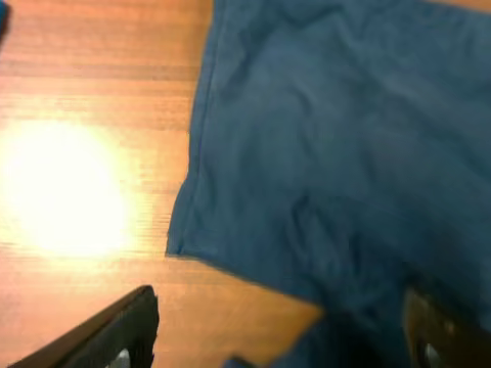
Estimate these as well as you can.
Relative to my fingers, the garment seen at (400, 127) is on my right.
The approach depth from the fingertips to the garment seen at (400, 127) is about 0.22 metres.
